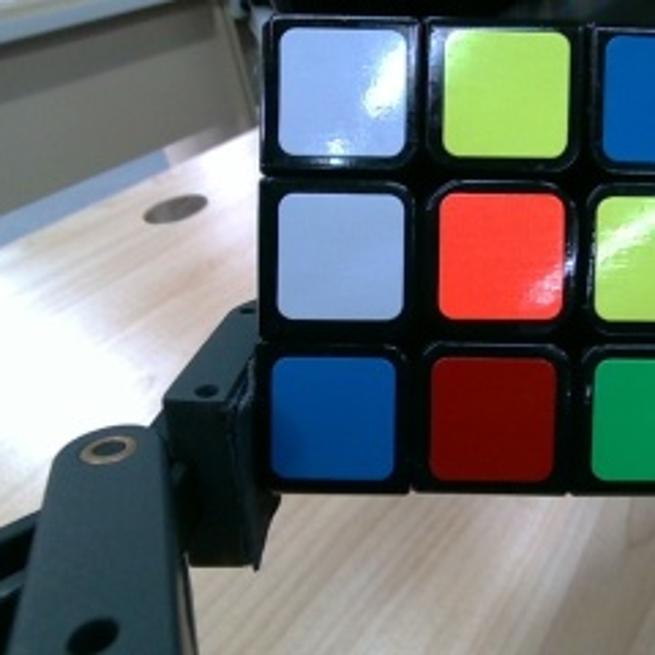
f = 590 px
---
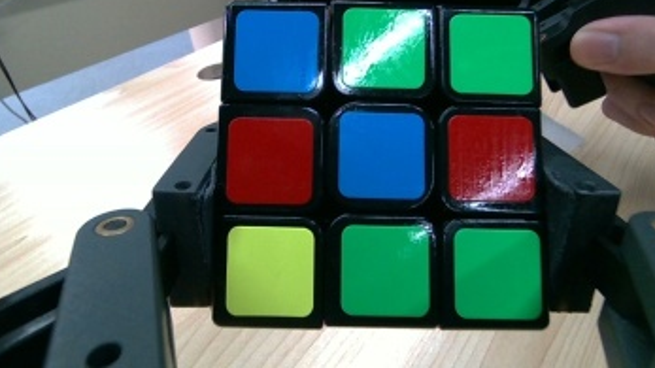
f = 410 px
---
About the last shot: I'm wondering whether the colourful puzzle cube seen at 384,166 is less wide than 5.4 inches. yes
